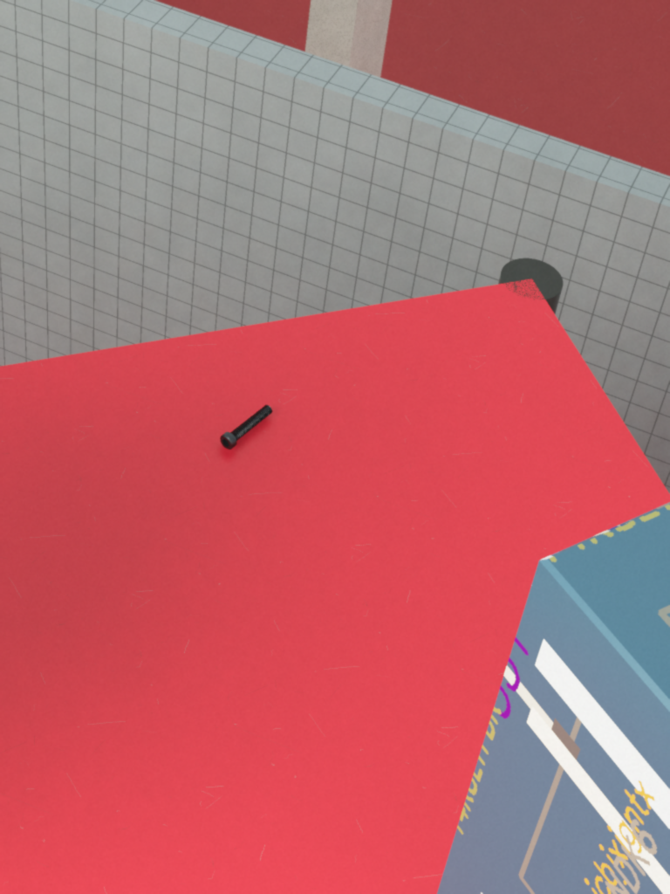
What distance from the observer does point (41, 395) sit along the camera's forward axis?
1.539ft

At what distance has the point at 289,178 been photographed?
760 millimetres

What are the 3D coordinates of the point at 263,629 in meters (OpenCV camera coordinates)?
(-0.018, 0.045, 0.422)

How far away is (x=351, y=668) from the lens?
41.7cm

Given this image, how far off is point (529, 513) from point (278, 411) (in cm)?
7.6

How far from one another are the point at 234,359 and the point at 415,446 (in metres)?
0.059

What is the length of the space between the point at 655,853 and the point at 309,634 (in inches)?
6.99

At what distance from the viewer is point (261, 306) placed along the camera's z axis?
81.9cm

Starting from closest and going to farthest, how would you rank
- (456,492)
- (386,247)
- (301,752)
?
(301,752) < (456,492) < (386,247)

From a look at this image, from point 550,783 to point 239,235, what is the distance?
548 mm

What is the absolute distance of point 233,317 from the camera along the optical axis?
2.728 ft

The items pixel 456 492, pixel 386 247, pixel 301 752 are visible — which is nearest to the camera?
pixel 301 752

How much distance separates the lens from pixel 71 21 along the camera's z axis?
75.2cm

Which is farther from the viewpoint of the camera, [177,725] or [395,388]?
[395,388]

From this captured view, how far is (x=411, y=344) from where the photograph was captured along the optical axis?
1.640 feet

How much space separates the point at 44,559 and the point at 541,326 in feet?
0.562

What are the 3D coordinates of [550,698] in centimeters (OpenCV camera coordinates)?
(3.4, 3.9, 26.5)

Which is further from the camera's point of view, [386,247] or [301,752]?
[386,247]

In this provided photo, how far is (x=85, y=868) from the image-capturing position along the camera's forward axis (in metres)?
0.372

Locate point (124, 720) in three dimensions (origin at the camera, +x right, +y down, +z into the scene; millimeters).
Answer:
(-50, 64, 399)

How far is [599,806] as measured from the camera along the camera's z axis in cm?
26.4

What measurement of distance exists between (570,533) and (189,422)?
109mm
